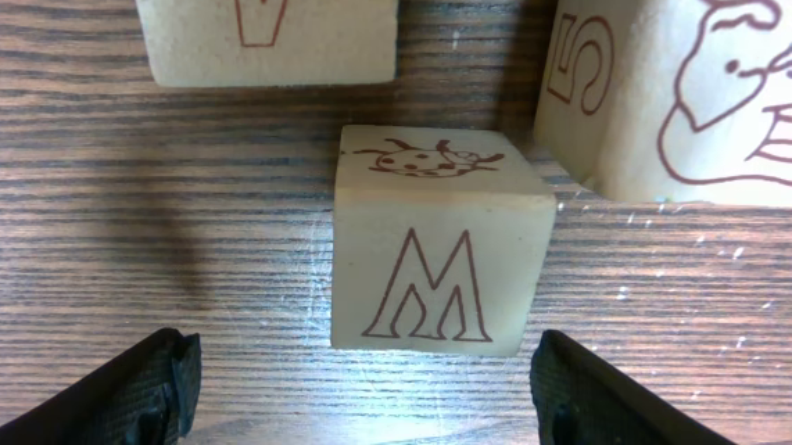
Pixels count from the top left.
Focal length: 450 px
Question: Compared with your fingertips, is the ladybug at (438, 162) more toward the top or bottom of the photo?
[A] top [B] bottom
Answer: A

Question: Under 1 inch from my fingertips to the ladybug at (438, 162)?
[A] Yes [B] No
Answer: B

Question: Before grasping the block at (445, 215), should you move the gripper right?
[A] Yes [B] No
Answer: A

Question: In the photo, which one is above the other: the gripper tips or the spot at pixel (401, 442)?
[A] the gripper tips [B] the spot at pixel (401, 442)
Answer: A

